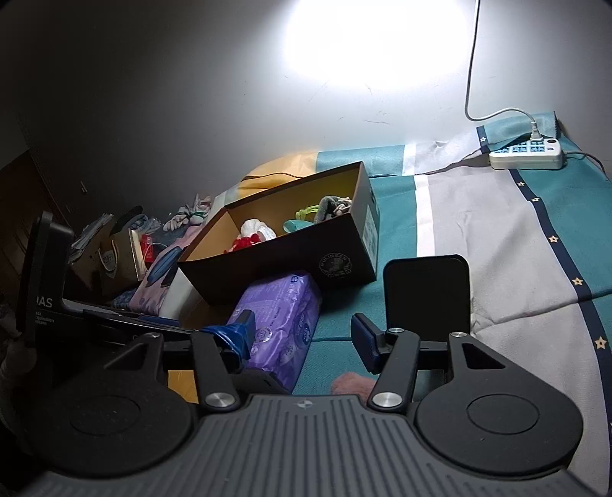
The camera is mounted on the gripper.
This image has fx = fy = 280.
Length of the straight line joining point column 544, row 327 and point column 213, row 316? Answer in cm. ~49.7 cm
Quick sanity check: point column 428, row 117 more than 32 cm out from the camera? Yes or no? Yes
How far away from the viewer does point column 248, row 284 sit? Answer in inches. It's about 16.9 in away.
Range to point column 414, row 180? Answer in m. Somewhere near 0.561 m.
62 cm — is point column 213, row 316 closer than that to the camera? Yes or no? Yes
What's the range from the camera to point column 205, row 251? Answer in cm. Around 54.1 cm.
